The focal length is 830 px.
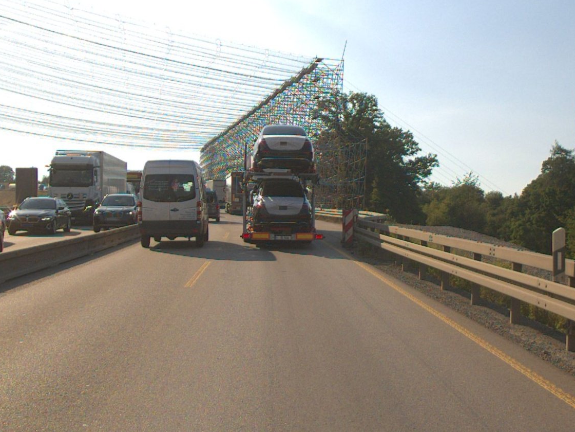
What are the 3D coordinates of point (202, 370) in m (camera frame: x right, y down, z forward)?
(-0.77, 1.33, 7.57)

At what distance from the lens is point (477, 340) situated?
926cm

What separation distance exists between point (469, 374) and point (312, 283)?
8101mm

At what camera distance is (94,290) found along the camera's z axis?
14.1m

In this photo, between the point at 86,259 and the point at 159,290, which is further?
the point at 86,259

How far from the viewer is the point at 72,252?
20424mm

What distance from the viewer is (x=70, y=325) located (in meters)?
10.3

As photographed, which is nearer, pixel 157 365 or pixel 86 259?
pixel 157 365

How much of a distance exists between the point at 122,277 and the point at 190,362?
881 cm

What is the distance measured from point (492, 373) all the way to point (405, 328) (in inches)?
101

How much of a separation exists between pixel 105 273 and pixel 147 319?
691cm

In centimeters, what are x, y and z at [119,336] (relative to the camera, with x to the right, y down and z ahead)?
(-188, 129, 939)

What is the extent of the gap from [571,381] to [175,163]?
19111 millimetres

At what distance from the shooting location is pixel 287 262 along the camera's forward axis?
67.7 ft

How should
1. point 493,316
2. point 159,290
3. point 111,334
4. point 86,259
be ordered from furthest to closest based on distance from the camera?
1. point 86,259
2. point 159,290
3. point 493,316
4. point 111,334

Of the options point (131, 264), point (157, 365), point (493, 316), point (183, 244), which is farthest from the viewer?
point (183, 244)

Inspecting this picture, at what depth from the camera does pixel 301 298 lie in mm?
13059

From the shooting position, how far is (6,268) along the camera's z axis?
15.3 meters

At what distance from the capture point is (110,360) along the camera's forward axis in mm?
8149

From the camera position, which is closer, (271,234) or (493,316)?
(493,316)

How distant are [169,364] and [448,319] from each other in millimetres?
4337

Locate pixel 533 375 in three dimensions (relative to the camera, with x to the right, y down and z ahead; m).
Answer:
(2.18, 1.35, 7.34)

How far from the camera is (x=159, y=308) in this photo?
38.6 ft
